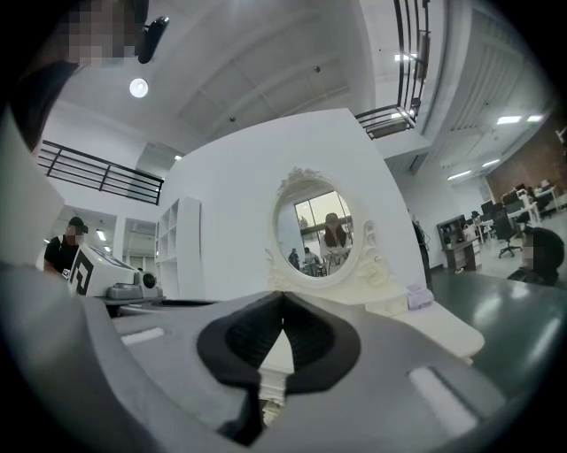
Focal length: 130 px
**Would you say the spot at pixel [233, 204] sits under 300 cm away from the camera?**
yes

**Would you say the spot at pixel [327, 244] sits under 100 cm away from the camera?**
yes

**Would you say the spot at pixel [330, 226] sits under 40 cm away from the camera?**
no

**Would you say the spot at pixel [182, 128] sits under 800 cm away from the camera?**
yes

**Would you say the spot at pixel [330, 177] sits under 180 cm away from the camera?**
yes

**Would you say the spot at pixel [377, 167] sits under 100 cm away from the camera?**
yes

